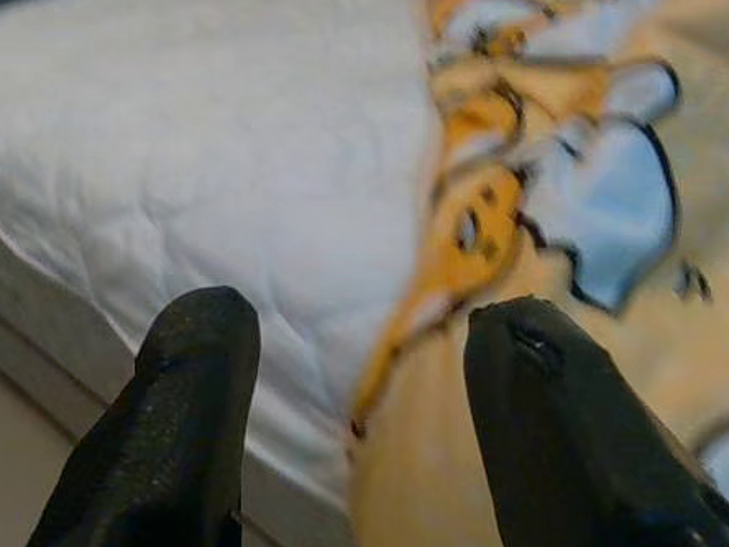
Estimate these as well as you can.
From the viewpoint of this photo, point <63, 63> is 81.1cm away.
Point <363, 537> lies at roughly 36.8cm from the camera.
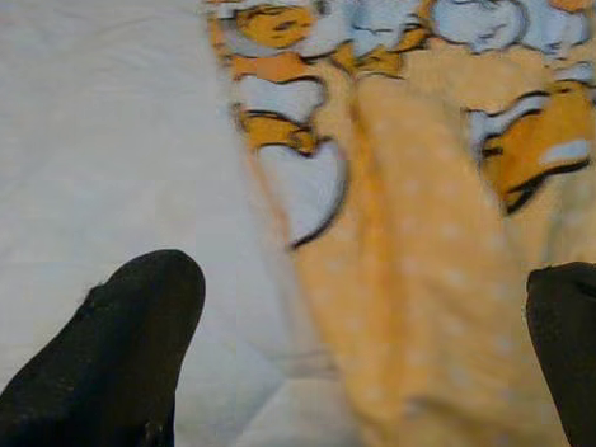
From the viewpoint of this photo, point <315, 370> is 33.8cm away.
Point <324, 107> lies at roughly 45.3cm from the camera.
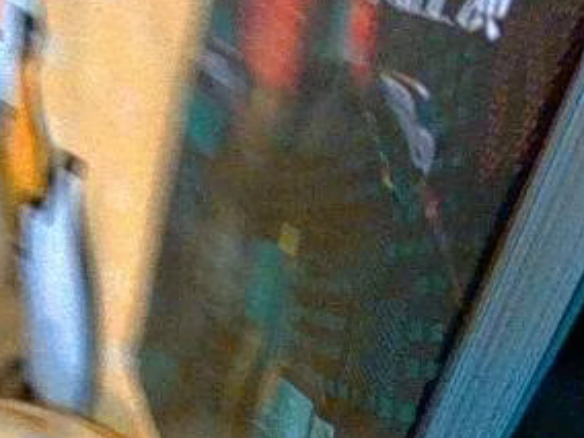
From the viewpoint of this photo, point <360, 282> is 10.5cm away.
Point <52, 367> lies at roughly 29.3cm from the camera.
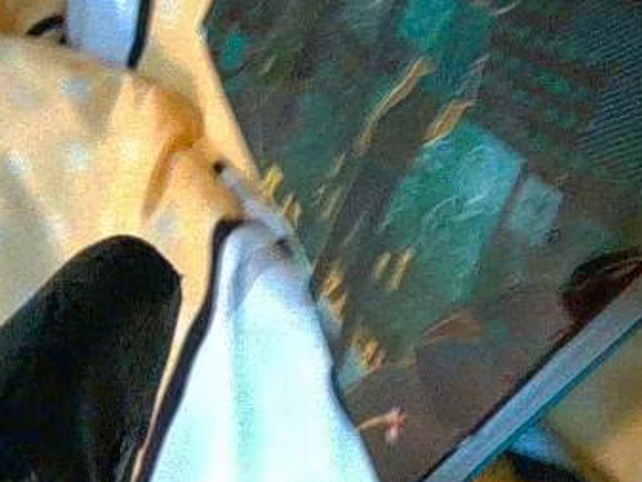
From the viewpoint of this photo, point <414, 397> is 12.9cm away.
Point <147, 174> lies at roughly 23.3cm from the camera.
